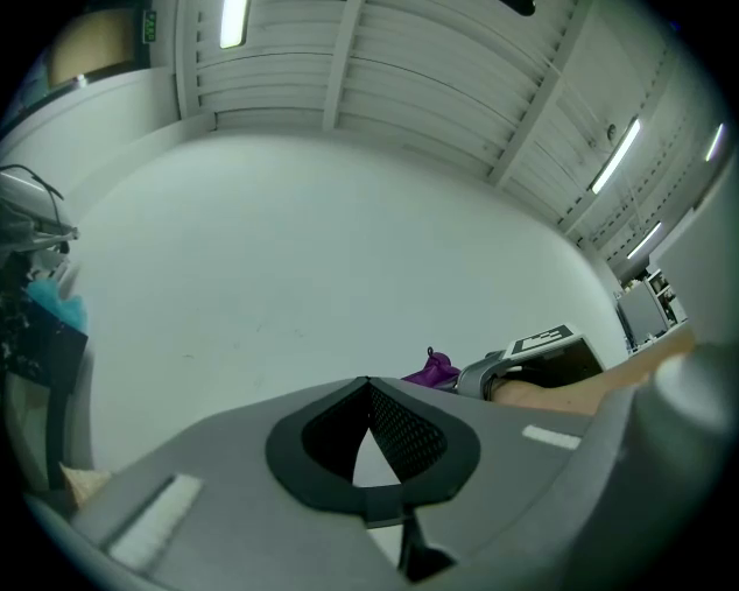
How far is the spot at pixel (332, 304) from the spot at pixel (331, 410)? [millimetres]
291 mm.
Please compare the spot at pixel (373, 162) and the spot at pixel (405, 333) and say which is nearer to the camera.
The spot at pixel (405, 333).
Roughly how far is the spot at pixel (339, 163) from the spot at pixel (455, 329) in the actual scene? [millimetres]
922 mm.
